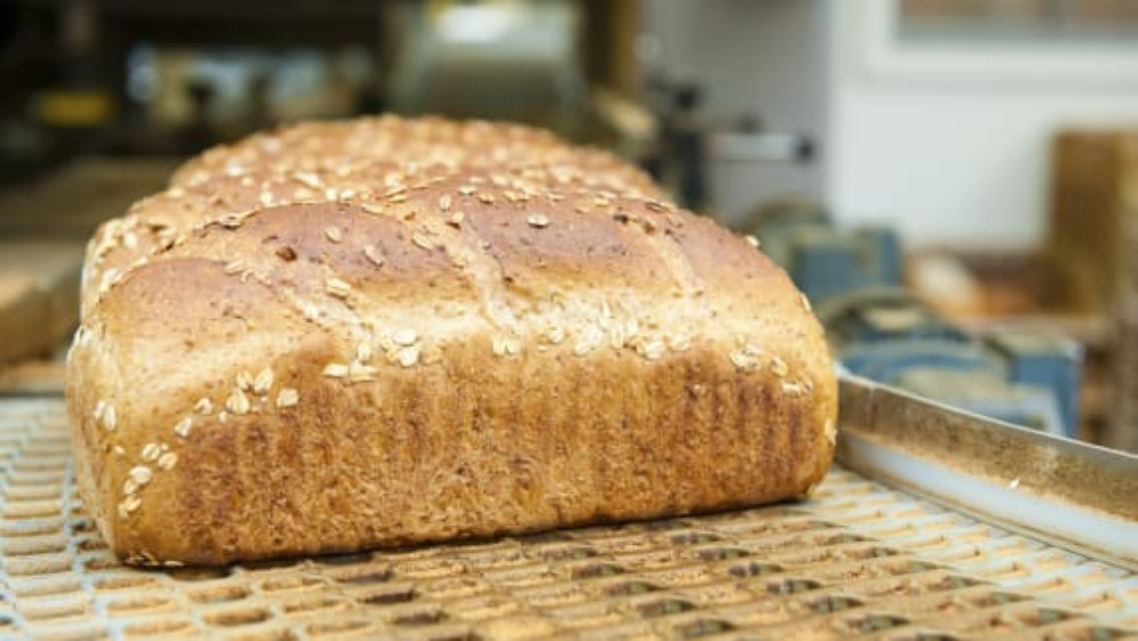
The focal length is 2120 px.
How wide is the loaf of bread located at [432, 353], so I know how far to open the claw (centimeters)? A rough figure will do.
14
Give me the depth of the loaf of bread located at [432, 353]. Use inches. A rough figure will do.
28
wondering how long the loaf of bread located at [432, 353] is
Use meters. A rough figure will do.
0.26
